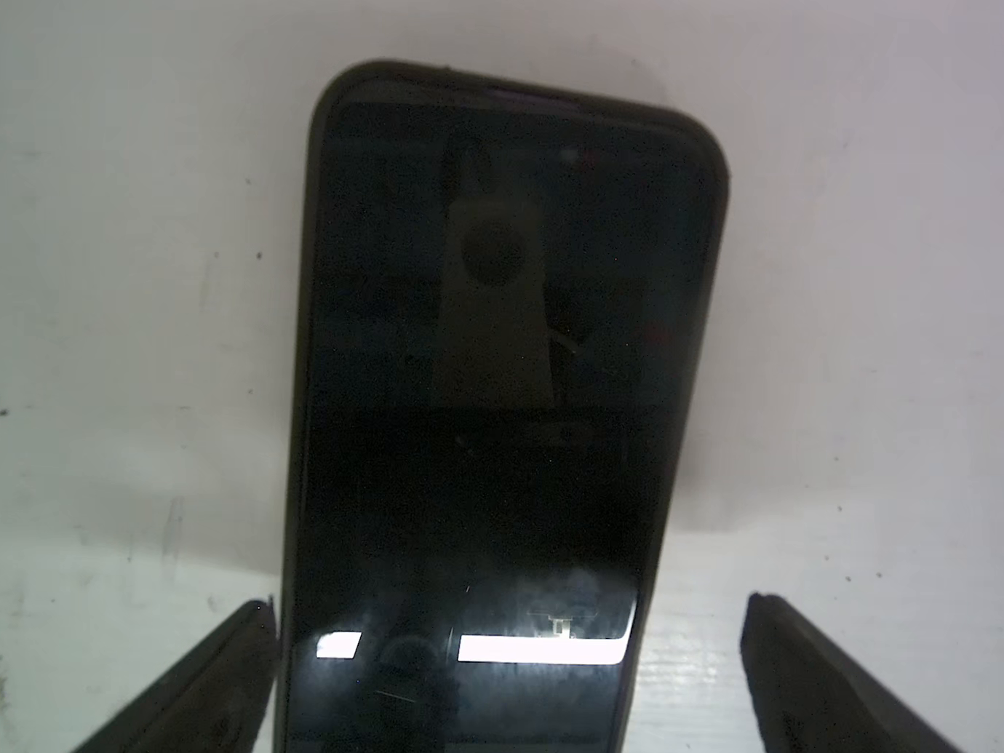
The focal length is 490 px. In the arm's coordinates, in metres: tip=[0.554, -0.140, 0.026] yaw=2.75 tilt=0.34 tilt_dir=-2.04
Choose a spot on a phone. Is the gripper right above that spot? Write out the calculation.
Phone: at (522, 482)
Going straight down, the gripper lands at: (509, 605)
Gap right in the image ≈ 0.003 m
Gap up in the image ≈ 0.025 m
Image right, in the arm's axes = (cos(yaw), sin(yaw)) = (cos(2.75), sin(2.75)) = (-0.924, 0.382)
Image up, in the arm's axes = (-sin(yaw), cos(yaw)) = (-0.382, -0.924)
Move = gap right × image right + gap up × image up = 0.003 × (-0.924, 0.382) + 0.025 × (-0.382, -0.924) = (-0.012, -0.022) m
Target = tip + move = (0.554, -0.140) + (-0.012, -0.022) = (0.542, -0.162) m
Distance to move = √((-0.012)² + (-0.022)²) = 0.025 m
Lined up (within 0.02 m)? 0.025 ≥ 0.02, so no
